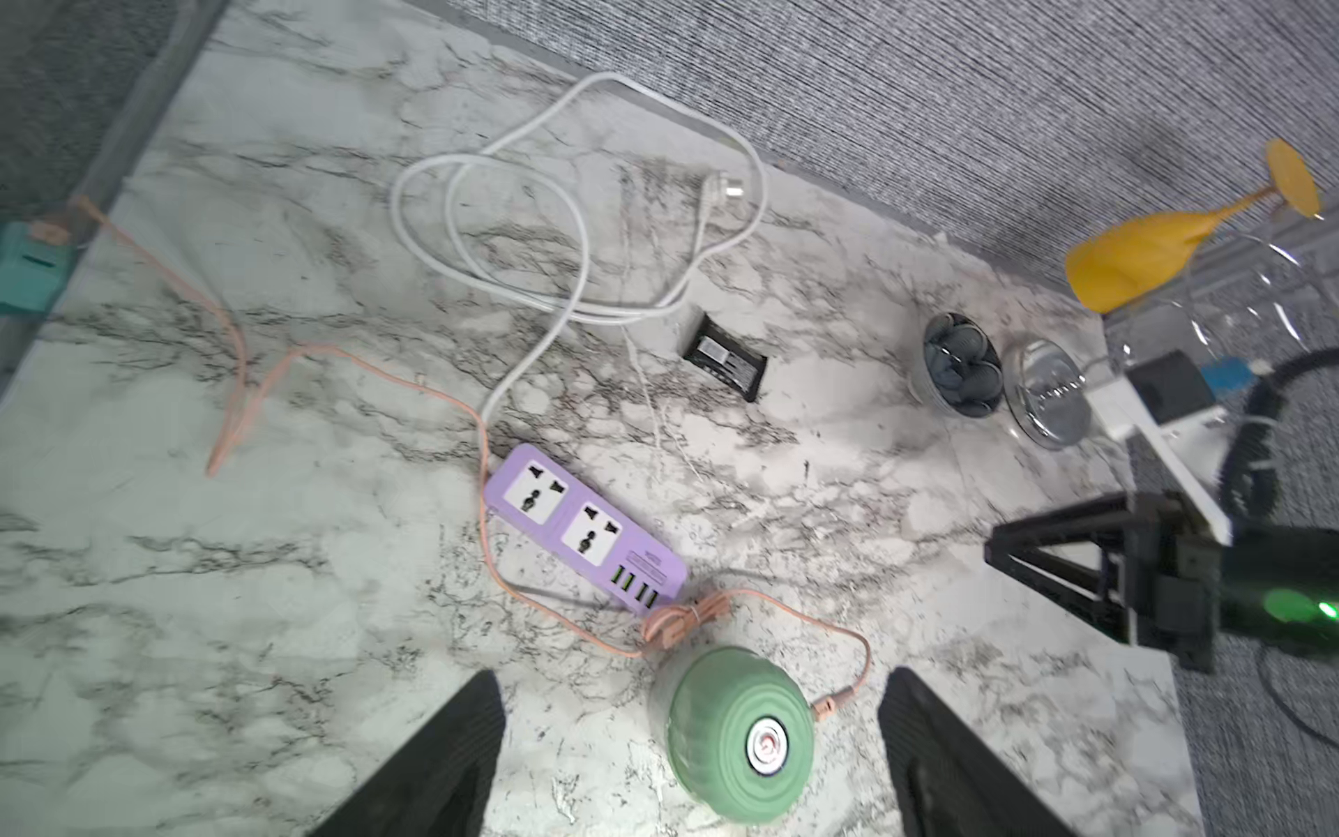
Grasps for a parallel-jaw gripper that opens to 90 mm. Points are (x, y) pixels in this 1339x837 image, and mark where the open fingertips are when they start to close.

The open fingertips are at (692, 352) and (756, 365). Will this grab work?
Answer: No

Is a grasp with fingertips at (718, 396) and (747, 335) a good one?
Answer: Yes

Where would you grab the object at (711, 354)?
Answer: [[711, 389], [738, 331]]

